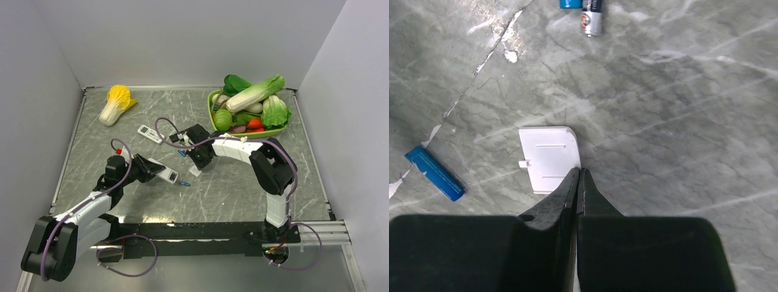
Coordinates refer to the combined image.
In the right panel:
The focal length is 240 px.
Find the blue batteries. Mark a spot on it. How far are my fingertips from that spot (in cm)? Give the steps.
Where the fingertips would meet: pixel (579, 174), depth ≈ 14.9 cm
Blue batteries: pixel (435, 174), depth ≈ 15.4 cm
Forward = object depth - fingertip depth = 15.4 - 14.9 = 0.5 cm
Right of the fingertips ≈ -9.4 cm
Down from the fingertips ≈ 0.1 cm
Total distance = √(forward² + right² + down²) = √(0.5² + (-9.4)² + 0.1²) = 9.4 cm
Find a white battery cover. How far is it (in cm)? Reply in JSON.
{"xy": [548, 158], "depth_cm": 14.7}
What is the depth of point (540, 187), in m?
0.160
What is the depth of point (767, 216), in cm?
16.6
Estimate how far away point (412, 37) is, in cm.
12.0
